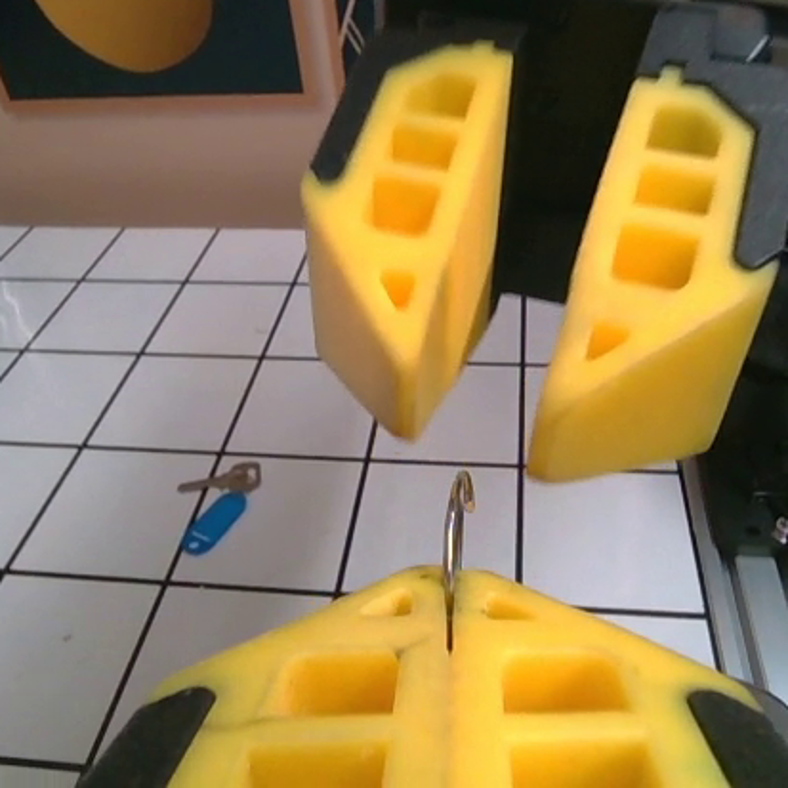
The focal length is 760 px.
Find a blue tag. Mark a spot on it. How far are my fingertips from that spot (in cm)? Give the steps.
Where the fingertips would meet: pixel (444, 609), depth ≈ 9.4 cm
Blue tag: pixel (228, 510), depth ≈ 46.6 cm
Ahead = object depth − fingertip depth = 46.6 − 9.4 = 37.2 cm
Right of the fingertips ≈ -12.8 cm
Down from the fingertips ≈ 7.5 cm
Distance = √(ahead² + right² + down²) = √(37.2² + (-12.8)² + 7.5²) = 40.0 cm
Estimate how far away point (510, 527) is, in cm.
44.7
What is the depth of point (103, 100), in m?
0.75
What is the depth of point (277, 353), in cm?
58.8
